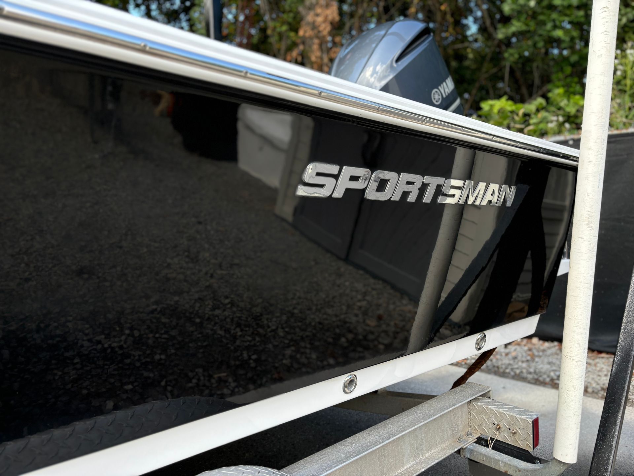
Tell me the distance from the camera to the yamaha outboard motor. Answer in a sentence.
The distance between the lens and the yamaha outboard motor is 10.0 ft.
